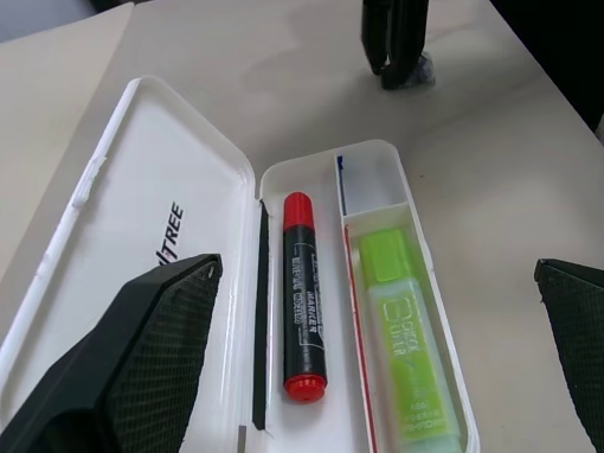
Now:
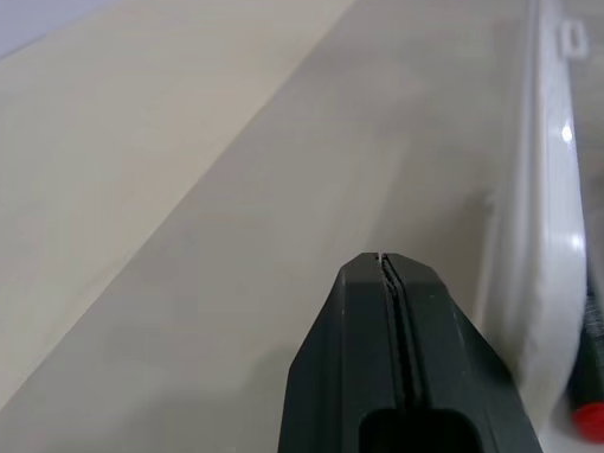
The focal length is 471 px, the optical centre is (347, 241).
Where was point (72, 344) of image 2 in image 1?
out of view
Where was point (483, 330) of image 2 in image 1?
on the gripper
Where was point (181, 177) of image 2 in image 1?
[2, 277]
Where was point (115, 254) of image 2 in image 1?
out of view
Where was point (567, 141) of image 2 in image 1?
moved
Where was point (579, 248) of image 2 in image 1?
moved
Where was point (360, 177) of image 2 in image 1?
hidden
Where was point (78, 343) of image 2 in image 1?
out of view
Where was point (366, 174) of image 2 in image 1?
hidden
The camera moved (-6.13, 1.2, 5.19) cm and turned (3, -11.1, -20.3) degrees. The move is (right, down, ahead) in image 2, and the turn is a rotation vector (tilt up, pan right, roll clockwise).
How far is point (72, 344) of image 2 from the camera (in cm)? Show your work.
Match in image 1: out of view, so can't triangulate
Estimated depth ≈ 20.7 cm
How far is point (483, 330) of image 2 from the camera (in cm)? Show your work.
Match in image 1: it moves with the camera, so can't triangulate
Estimated depth ≈ 7.7 cm
